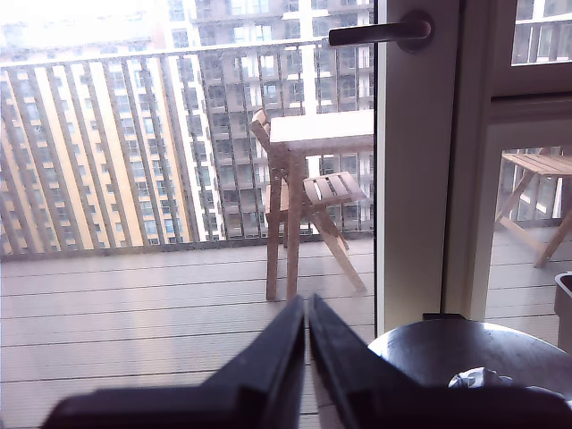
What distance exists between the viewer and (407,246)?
70.7 centimetres

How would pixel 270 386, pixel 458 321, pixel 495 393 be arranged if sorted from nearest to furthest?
pixel 495 393 < pixel 270 386 < pixel 458 321

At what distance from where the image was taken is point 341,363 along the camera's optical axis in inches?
3.43

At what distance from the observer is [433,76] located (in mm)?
613

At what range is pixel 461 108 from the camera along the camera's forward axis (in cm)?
62.2

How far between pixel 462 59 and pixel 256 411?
0.66 meters

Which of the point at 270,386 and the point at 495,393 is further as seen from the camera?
the point at 270,386

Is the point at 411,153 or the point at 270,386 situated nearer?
the point at 270,386

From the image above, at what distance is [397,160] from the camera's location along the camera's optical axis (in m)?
0.66

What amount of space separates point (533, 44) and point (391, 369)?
69.6cm

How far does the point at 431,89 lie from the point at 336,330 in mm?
598

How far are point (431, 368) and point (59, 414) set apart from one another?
51.0 centimetres

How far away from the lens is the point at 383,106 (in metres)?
0.62

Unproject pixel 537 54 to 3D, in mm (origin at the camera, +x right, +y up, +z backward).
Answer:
(367, 257, -618)

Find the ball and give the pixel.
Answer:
(479, 378)

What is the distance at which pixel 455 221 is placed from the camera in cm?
68.9

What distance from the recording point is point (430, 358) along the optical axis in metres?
0.51

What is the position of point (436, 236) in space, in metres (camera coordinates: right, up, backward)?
(0.243, -0.024, -0.702)
